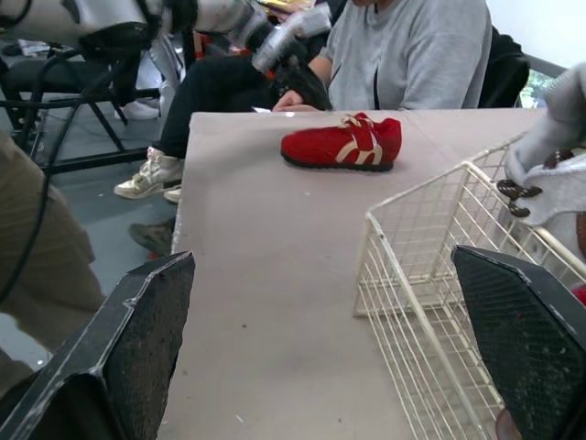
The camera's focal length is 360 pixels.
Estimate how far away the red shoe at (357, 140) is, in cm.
48.4
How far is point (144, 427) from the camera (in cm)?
6.6
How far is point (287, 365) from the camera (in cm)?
26.6
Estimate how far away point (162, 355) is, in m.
0.076
